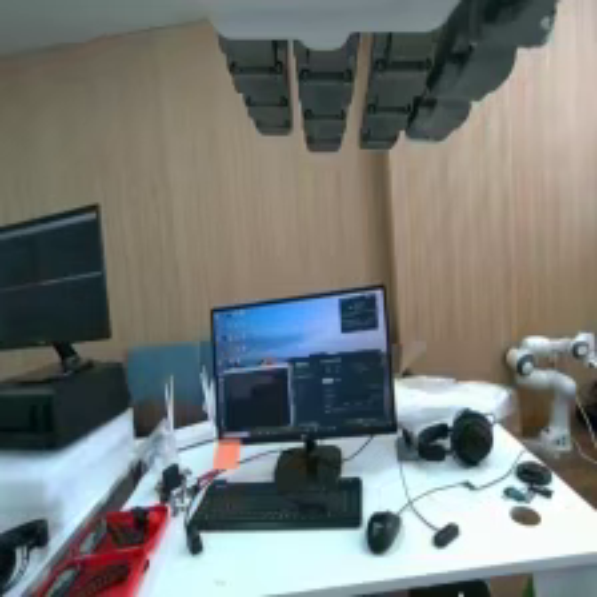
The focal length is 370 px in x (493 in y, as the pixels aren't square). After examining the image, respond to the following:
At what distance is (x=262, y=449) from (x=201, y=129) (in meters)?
2.13

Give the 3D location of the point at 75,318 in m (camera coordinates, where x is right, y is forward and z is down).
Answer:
(-0.742, 1.188, 0.052)

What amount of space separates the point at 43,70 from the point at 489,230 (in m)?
3.46

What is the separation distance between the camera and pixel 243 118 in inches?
108.08

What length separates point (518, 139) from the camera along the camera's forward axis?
8.331 feet

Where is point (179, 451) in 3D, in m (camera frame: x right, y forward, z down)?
(-0.454, 1.349, 0.432)

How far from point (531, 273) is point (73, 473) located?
281.9 cm

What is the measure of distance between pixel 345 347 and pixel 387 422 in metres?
0.20

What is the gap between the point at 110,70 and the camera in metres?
2.78

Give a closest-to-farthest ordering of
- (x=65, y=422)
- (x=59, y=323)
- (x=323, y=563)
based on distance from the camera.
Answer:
1. (x=323, y=563)
2. (x=65, y=422)
3. (x=59, y=323)

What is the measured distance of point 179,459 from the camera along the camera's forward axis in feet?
4.22

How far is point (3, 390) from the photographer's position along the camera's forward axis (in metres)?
1.12

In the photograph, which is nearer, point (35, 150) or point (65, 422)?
point (65, 422)

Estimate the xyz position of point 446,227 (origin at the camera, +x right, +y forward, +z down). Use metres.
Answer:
(1.011, 2.559, -0.368)

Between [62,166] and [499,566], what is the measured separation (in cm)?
331.4

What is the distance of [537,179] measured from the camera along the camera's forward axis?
255.5 cm

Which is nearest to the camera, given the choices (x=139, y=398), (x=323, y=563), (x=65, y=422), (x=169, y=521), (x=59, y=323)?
(x=323, y=563)

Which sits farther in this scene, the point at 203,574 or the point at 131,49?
the point at 131,49

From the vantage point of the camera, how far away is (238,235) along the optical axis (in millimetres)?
2805

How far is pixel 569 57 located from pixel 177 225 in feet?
9.70

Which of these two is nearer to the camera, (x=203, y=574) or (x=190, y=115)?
(x=203, y=574)

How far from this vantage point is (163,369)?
258.4 cm

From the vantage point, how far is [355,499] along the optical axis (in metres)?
0.93
